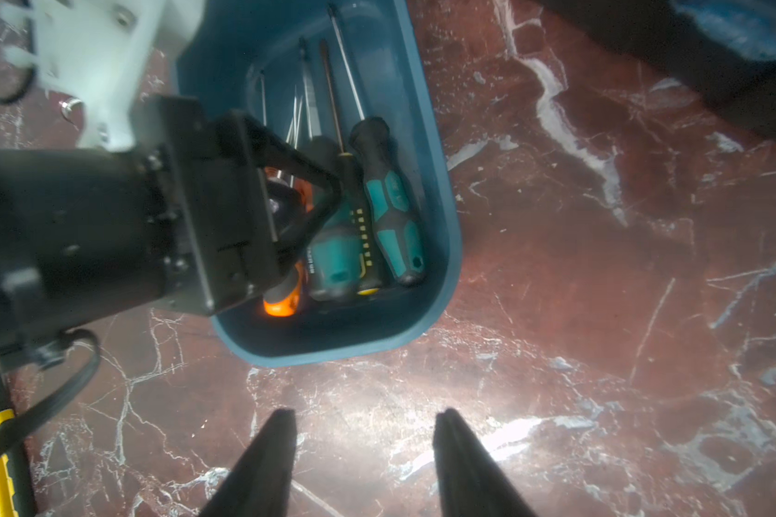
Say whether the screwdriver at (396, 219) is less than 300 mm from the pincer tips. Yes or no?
Yes
